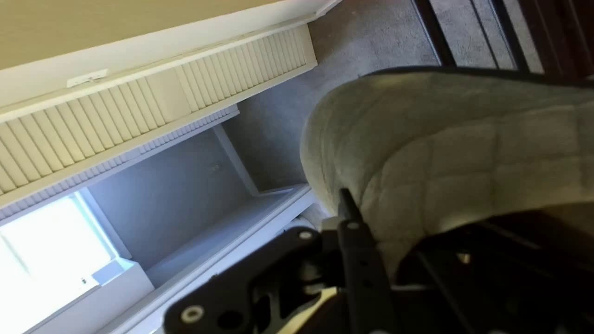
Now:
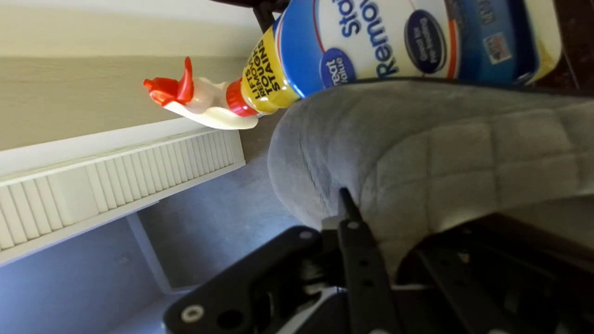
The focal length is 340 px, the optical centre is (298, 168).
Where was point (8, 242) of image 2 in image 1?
[127, 135]
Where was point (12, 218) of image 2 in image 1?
[126, 114]
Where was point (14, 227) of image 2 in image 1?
[128, 122]
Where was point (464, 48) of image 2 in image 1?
out of view
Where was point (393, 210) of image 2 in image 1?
moved
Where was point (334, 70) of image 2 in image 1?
out of view
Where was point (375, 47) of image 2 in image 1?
out of view
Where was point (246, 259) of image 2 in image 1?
on the gripper
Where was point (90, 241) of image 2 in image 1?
[186, 149]
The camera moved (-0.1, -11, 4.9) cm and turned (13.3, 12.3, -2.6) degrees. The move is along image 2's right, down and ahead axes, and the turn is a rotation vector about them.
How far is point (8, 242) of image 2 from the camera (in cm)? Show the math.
Match in image 1: (127, 135)
Lens distortion: small
Without the rotation = (127, 135) rotated by (-13.3, -12.3, 2.6) degrees = (22, 205)
Disparity in y = 205 - 242 = -37 px
Pixels from centre = 205 - 168 = 37 px
Depth = (focal length * move down - pixels from centre * move ahead) / disparity = (340 * (-11) - 37 * 4.9) / (-37) = (-3740 - 181.3) / (-37) = -3921.3 / (-37) = 106.0 cm
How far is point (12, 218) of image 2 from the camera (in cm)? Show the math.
Match in image 1: (126, 114)
Lens distortion: small
Without the rotation = (126, 114) rotated by (-13.3, -12.3, 2.6) degrees = (26, 181)
Disparity in y = 181 - 218 = -37 px
Pixels from centre = 181 - 168 = 13 px
Depth = (focal length * move down - pixels from centre * move ahead) / disparity = (340 * (-11) - 13 * 4.9) / (-37) = (-3740 - 63.7) / (-37) = -3803.7 / (-37) = 102.8 cm
